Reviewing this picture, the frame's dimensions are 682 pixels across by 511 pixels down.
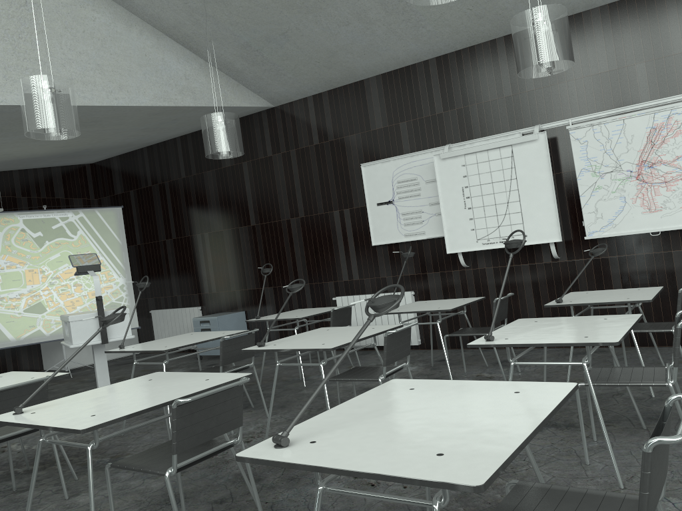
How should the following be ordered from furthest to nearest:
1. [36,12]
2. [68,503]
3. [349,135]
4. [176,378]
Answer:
[349,135], [36,12], [68,503], [176,378]

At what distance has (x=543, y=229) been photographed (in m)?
5.78

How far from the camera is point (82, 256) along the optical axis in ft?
18.5

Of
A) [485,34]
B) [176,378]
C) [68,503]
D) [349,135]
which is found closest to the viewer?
[176,378]

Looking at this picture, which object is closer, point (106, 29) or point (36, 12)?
point (36, 12)

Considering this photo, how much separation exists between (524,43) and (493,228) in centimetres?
248

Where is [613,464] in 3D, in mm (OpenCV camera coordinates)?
(1222, 941, 2652)

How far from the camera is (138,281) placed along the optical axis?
375 inches

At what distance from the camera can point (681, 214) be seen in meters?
5.26

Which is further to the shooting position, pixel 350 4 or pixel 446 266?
pixel 446 266

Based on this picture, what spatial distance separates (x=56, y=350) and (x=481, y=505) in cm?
772

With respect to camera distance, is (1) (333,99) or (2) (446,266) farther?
(1) (333,99)

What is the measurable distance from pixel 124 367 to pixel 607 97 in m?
6.83

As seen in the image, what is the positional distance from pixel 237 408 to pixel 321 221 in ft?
16.7

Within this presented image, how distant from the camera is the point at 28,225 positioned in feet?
26.1

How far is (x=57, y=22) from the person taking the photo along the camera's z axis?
535 centimetres

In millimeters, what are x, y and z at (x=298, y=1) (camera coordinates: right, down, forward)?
(-416, -2497, 5804)

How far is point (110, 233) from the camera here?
8498 millimetres

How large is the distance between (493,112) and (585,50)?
3.36ft

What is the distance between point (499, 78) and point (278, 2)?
2.40 meters

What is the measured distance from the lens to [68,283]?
814 cm

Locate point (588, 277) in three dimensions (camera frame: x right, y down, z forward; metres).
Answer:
(2.43, 0.21, 5.79)

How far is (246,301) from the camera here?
27.2 feet
